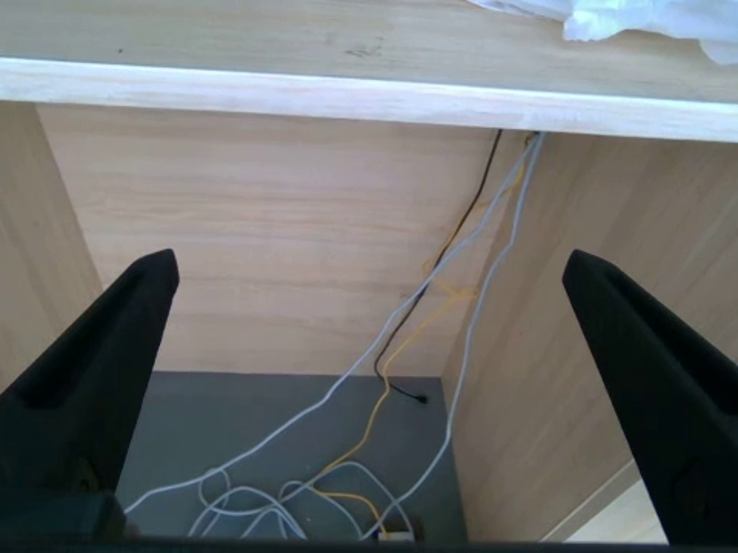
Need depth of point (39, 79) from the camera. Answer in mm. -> 222 mm
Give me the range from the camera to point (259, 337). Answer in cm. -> 109.2 cm
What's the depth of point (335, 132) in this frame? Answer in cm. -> 76.2 cm
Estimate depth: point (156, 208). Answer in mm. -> 834 mm
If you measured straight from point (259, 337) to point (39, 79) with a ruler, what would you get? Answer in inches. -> 35.6 in
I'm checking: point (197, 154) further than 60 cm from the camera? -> yes
